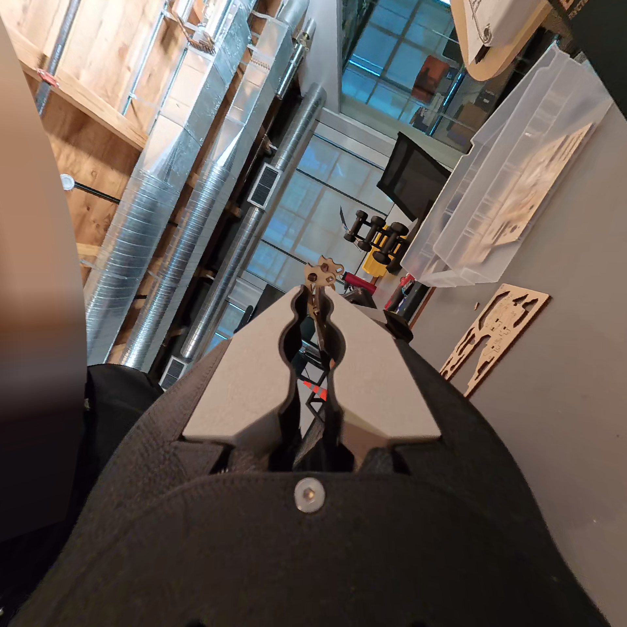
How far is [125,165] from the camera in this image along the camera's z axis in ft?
9.153

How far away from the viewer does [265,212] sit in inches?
181.58

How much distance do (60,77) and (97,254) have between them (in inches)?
59.98

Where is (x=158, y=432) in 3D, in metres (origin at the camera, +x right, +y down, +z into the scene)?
(-0.038, 0.029, 0.064)

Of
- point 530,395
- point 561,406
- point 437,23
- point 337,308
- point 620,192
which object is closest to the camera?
point 337,308

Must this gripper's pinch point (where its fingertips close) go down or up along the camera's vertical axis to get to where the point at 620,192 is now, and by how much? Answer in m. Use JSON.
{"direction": "up", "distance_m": 0.097}

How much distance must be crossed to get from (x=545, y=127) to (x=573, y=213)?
0.435 ft

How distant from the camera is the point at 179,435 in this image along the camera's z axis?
0.063 metres

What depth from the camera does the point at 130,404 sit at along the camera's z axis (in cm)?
31.6

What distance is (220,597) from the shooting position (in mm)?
38

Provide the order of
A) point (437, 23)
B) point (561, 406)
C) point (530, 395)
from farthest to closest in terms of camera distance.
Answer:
point (437, 23) > point (530, 395) > point (561, 406)

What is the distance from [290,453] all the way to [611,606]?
31.4 centimetres

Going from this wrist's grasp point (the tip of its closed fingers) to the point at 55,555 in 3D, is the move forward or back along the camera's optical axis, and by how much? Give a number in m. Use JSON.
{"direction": "forward", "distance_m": 0.040}

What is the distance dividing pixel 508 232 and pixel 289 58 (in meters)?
4.215

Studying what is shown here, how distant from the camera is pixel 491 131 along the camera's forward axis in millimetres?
479

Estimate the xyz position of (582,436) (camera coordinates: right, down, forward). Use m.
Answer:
(0.174, 0.079, 0.170)

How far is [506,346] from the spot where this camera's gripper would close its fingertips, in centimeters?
23.9

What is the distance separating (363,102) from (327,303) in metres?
5.932

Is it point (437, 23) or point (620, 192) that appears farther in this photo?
point (437, 23)

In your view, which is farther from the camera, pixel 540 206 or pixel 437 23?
pixel 437 23

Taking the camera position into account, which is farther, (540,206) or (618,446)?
(540,206)

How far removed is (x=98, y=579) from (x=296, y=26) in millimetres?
4590

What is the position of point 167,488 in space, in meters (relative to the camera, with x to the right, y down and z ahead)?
(-0.030, 0.036, 0.054)

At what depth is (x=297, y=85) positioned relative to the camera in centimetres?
445.5

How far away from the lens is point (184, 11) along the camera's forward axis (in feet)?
7.032

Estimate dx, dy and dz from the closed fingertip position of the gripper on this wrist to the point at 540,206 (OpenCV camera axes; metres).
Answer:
(0.304, -0.129, 0.201)

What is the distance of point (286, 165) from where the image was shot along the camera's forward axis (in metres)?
4.491
